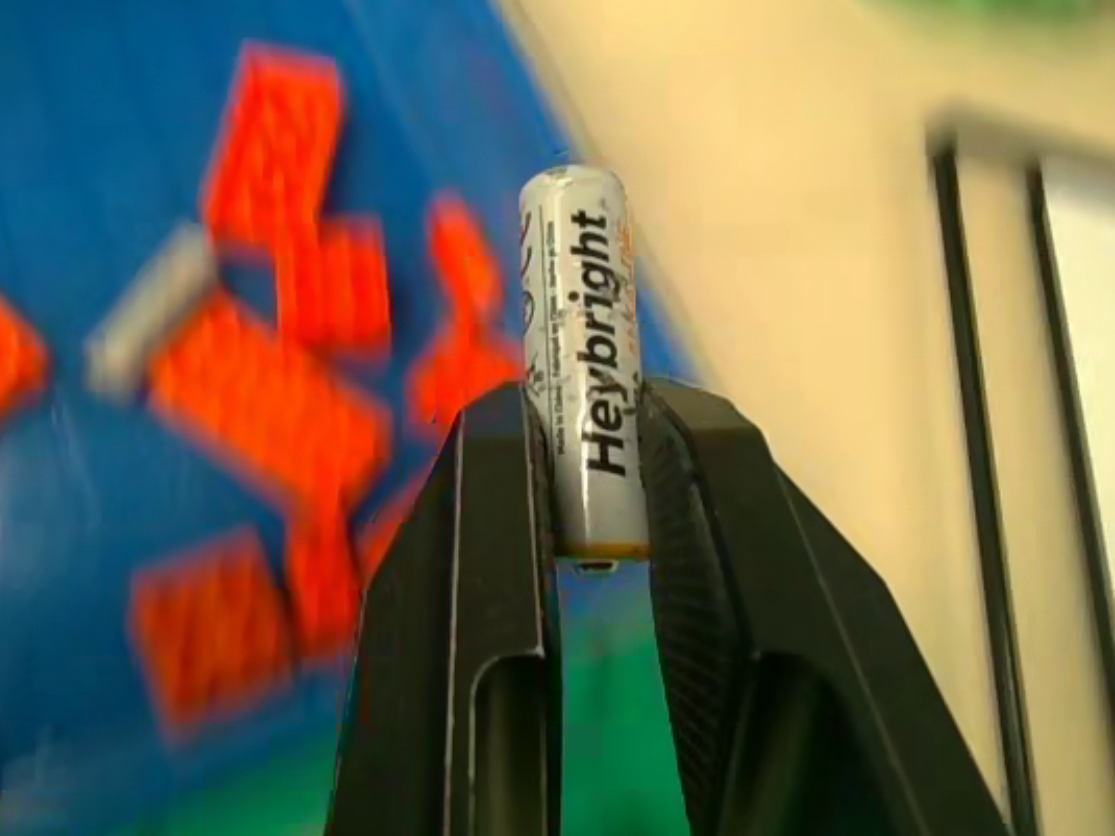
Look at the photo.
1. how far away is the battery near (578, 261) from the camera in this shot
In cm, please. Roughly is fine.
11 centimetres
